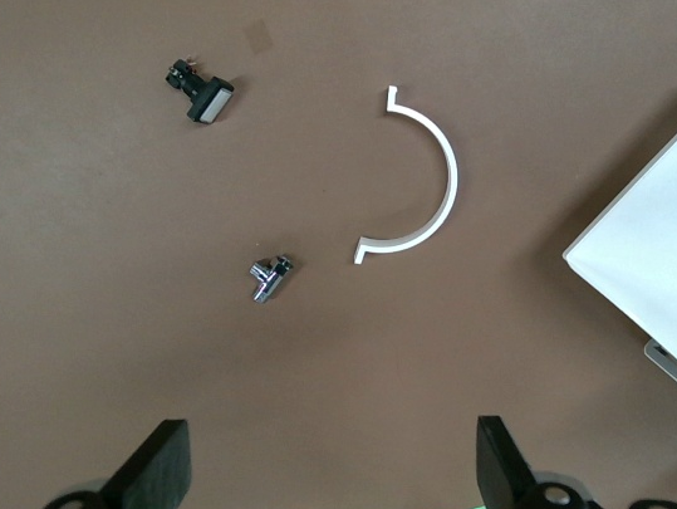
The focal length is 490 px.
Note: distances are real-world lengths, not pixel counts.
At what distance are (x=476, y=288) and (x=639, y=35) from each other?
315 mm

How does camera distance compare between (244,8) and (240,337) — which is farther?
(240,337)

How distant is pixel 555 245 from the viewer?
539mm

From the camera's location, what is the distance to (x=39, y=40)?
1.715ft

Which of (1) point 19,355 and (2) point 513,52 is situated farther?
(1) point 19,355

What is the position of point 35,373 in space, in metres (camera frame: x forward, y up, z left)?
(0.632, -0.149, 0.379)

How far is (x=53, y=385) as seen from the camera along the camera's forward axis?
63.5 cm

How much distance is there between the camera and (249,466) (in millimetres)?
648

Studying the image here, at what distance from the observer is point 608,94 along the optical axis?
49.2 centimetres

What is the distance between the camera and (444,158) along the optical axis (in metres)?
0.523

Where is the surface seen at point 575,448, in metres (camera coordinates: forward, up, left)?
(0.605, -0.247, -0.303)

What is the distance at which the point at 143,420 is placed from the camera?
0.639 m

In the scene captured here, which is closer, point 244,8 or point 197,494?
point 244,8

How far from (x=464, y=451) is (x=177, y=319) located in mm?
395

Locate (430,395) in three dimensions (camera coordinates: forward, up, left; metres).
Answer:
(0.601, -0.174, -0.114)

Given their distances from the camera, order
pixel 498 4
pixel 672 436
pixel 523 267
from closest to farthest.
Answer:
1. pixel 498 4
2. pixel 523 267
3. pixel 672 436

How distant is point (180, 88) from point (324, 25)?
0.537ft

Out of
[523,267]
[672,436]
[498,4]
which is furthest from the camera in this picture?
[672,436]

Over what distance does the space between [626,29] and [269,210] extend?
42.1 centimetres

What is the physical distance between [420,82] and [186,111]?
252 mm

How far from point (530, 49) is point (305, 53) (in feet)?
0.766

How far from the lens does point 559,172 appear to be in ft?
1.698

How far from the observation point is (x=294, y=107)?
1.709 feet
